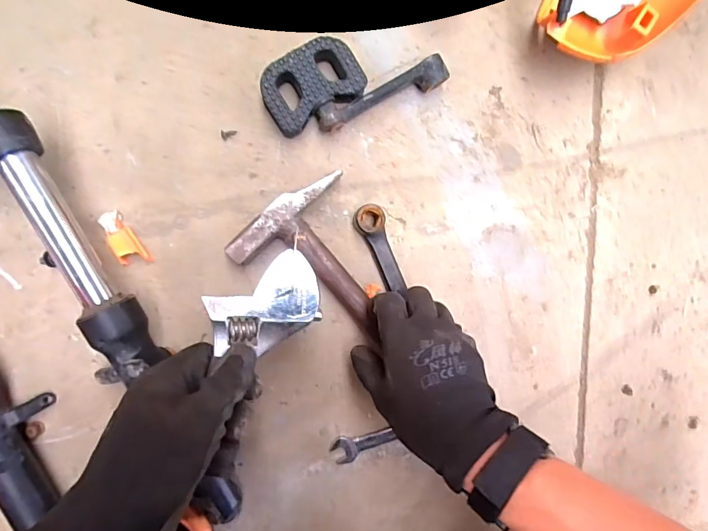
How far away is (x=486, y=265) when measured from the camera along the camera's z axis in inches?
16.59

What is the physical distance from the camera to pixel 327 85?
37.5cm

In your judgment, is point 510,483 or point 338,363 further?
point 338,363

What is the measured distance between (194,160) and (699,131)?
1.653 feet

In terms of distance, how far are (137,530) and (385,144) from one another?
13.46 inches

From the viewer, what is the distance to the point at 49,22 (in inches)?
14.94

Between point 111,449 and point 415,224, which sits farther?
point 415,224

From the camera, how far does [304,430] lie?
1.346ft

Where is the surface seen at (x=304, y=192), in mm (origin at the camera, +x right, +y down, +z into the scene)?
(-42, -64, 376)

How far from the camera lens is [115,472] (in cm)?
22.7

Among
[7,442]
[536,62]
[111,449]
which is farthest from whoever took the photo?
[536,62]

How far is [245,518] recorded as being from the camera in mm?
409

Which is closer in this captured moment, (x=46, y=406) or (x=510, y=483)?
(x=510, y=483)

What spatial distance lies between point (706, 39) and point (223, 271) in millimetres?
545

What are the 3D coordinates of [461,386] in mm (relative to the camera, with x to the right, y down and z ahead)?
(77, 86, 305)

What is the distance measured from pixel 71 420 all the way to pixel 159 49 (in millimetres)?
338

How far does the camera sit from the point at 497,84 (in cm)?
41.7

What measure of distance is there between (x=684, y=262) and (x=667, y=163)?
0.106 meters

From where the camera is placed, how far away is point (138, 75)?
1.264ft

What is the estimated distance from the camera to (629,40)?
1.307ft

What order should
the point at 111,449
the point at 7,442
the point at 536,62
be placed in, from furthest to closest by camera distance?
the point at 536,62
the point at 7,442
the point at 111,449

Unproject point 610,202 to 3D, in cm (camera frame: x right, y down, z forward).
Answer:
(26.3, -6.5, 43.3)

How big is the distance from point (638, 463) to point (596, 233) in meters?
0.252
